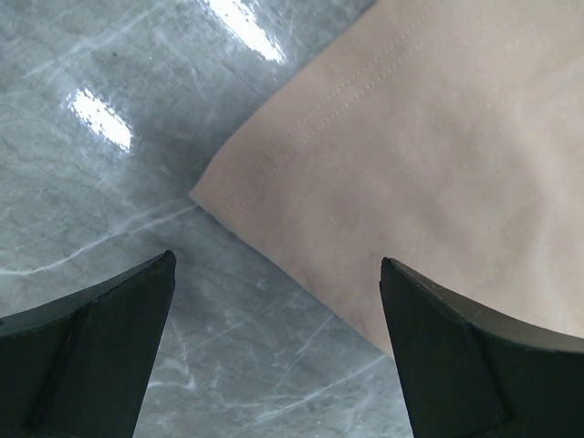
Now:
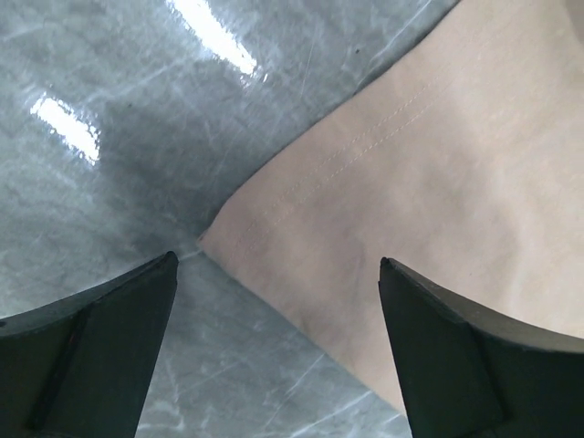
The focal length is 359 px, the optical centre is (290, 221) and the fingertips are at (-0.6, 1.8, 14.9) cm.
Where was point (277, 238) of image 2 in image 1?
[273, 190]
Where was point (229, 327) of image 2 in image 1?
[232, 284]
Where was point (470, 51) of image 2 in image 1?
out of view
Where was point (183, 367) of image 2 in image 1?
[189, 325]
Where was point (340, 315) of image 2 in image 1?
[347, 273]
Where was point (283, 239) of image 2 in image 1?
[280, 191]
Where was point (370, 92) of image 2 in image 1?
[363, 25]
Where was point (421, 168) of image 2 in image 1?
[425, 109]
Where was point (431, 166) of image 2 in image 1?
[436, 107]
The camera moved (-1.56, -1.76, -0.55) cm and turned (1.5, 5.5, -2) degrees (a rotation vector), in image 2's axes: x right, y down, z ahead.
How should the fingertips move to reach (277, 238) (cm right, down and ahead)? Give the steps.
Same point in image 1: (273, 190)
Lens distortion: small
Without the rotation = (273, 190) rotated by (-1.5, -5.5, 2) degrees = (239, 198)
Shift in y = 198 − 238 = -40 px
Pixels from centre = 198 − 221 = -23 px
Depth = (focal length × move down − pixels from centre × move ahead) / shift = (359 × (-1.76) − (-23) × (-0.55)) / (-40) = (-631.84 − 12.65) / (-40) = -644.49 / (-40) = 16.1 cm
Right of the camera = (x − centre x) × depth / focal length = (277 − 290) × 16.1 / 359 = -0.6 cm
Down from the camera = (y − centre y) × depth / focal length = (238 − 221) × 16.1 / 359 = 0.8 cm
From the fingertips = (right, down, depth) − fingertips = (-0.6, 0.8, 16.1) − (-0.6, 1.8, 14.9) = (0.0, -1.0, 1.2) cm
If I closed now, would that point be between the fingertips? no
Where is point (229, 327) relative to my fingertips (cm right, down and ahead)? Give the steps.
Same point in image 1: (232, 284)
Lens distortion: small
Without the rotation = (232, 284) rotated by (-1.5, -5.5, 2) degrees = (193, 292)
Shift in x = 193 − 229 = -36 px
Pixels from centre = 193 − 290 = -97 px
Depth = (focal length × move right − pixels from centre × move ahead) / shift = (359 × (-1.56) − (-97) × (-0.55)) / (-36) = (-560.04 − 53.35) / (-36) = -613.39 / (-36) = 17.0 cm
Right of the camera = (x − centre x) × depth / focal length = (229 − 290) × 17.0 / 359 = -2.9 cm
Down from the camera = (y − centre y) × depth / focal length = (327 − 221) × 17.0 / 359 = 5.0 cm
From the fingertips = (right, down, depth) − fingertips = (-2.9, 5.0, 17.0) − (-0.6, 1.8, 14.9) = (-2.3, 3.2, 2.1) cm
If I closed now, would that point be between the fingertips? no
